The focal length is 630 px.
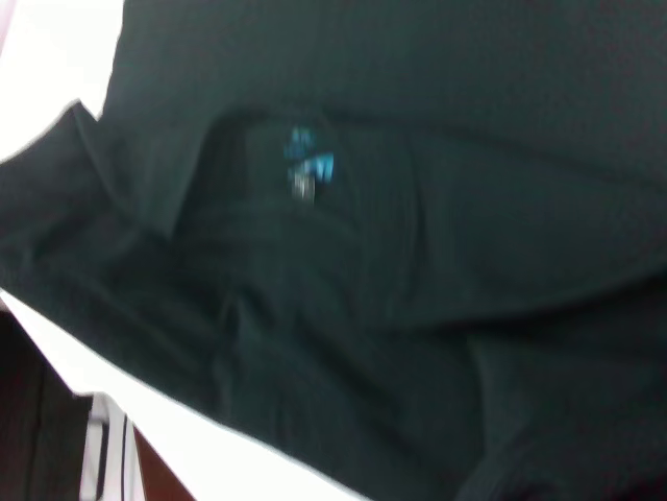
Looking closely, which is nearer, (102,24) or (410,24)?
(410,24)

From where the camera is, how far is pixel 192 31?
475 millimetres

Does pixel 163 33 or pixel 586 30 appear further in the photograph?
pixel 163 33

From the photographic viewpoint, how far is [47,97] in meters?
0.650

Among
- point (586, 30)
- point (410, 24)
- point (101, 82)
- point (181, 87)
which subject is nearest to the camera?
point (586, 30)

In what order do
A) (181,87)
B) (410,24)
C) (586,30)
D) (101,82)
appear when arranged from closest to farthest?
(586,30) → (410,24) → (181,87) → (101,82)

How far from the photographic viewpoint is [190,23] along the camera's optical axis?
1.570 ft

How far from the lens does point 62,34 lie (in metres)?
0.653

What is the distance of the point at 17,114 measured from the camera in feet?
2.287

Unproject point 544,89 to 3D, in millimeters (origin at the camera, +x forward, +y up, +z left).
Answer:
(280, 71, -90)

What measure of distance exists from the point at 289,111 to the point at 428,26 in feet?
0.338

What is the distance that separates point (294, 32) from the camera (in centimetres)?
39.3

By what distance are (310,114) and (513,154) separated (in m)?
0.136

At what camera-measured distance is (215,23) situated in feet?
1.494

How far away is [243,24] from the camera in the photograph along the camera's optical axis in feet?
1.415

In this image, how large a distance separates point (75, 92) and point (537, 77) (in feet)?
1.552

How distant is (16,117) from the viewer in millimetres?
698

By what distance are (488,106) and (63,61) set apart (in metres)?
0.502

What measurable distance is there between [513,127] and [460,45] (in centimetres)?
5.3

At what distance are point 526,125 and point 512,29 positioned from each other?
1.83 inches

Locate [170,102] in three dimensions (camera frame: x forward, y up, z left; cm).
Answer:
(47.4, 11.1, 12.7)

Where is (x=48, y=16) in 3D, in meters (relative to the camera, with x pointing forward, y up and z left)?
(0.687, 0.254, 0.314)

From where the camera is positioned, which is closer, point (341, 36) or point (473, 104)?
point (473, 104)
